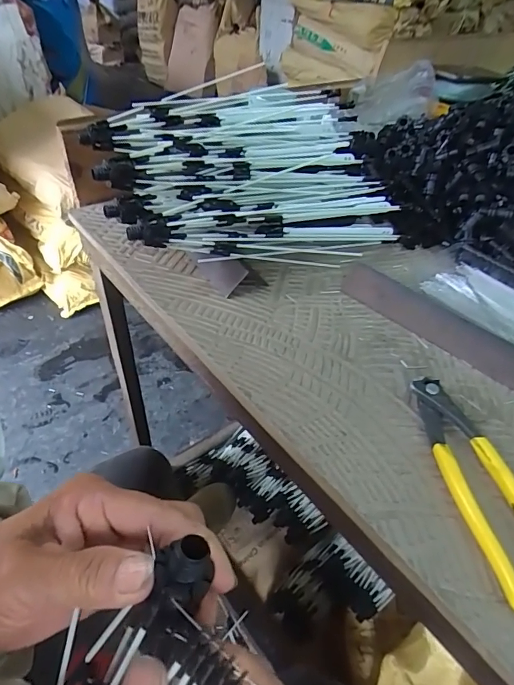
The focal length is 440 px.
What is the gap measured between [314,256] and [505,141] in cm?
31.1

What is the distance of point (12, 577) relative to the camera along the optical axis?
0.560 ft

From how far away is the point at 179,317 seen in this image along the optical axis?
412 millimetres

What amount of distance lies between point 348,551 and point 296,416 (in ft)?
1.80

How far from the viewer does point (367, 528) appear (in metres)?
0.28

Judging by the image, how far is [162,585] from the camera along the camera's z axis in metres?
0.17

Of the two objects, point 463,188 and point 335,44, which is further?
point 335,44

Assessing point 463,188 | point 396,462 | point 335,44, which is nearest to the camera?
point 396,462

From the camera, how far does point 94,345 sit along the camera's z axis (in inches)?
60.63

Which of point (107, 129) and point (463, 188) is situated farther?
point (463, 188)

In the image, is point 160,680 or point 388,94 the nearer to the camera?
point 160,680

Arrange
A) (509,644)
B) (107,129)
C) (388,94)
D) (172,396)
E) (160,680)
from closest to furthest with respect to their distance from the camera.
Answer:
1. (160,680)
2. (509,644)
3. (107,129)
4. (388,94)
5. (172,396)

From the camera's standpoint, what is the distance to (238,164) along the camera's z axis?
17.68 inches

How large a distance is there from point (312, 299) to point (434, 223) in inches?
8.80

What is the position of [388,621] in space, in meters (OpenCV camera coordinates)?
(0.236, 0.499, 0.791)

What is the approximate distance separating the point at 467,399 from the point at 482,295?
16.2 centimetres

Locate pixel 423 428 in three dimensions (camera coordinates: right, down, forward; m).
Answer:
(0.129, 0.066, 0.338)

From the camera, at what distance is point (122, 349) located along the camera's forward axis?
710 millimetres

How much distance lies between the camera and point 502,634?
0.24 m

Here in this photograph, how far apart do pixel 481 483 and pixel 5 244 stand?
1668 mm

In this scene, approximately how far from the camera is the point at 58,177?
60.32 inches

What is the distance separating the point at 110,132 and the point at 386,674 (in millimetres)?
855

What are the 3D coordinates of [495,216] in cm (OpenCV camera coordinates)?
(28.0, -14.8, 50.8)
